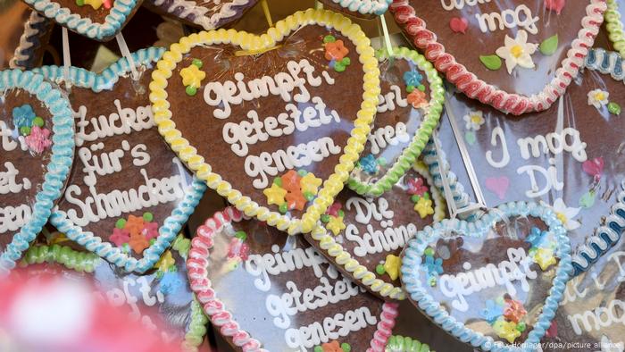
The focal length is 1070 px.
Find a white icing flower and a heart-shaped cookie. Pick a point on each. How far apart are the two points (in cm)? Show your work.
White icing flower: at (517, 51), depth: about 100.0 cm
Heart-shaped cookie: at (271, 113), depth: about 93.0 cm
Gap across the image: about 23.6 cm
Depth gap = 100.0 - 93.0 = 7.0 cm
Total distance = sqrt(gap across the image^2 + depth gap^2) = sqrt(23.6^2 + 7.0^2) = 24.6 cm
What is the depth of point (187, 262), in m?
0.927
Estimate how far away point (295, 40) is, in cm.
94.3
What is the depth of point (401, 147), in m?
0.965
